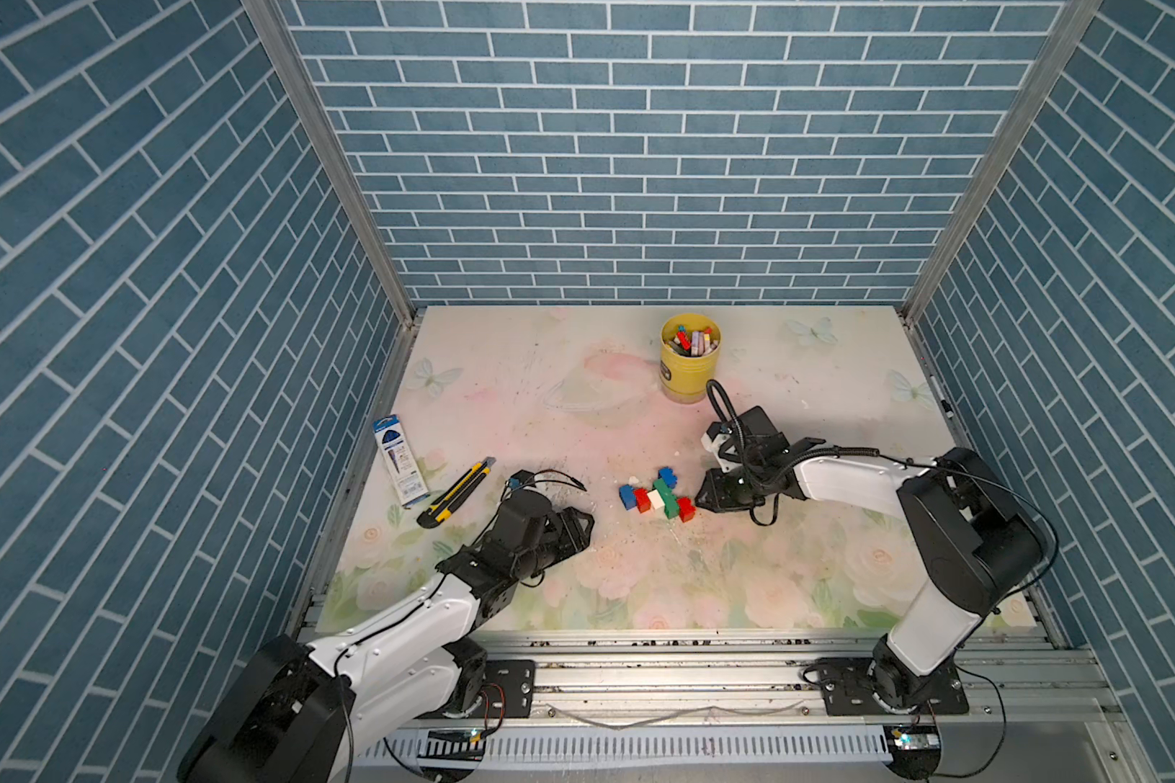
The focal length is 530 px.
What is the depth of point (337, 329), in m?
0.99
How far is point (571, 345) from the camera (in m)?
1.18
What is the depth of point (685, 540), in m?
0.89
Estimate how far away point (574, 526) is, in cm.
79.1
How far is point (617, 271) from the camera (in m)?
1.18
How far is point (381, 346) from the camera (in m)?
1.17
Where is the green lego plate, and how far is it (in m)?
(668, 497), 0.909 m
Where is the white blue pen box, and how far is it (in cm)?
(404, 470), 95.9 cm
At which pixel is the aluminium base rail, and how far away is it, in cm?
(605, 698), 74.7 cm
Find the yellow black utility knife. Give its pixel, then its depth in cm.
(440, 510), 90.5 cm
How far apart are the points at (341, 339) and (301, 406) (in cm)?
17.4
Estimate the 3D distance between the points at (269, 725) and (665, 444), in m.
0.69
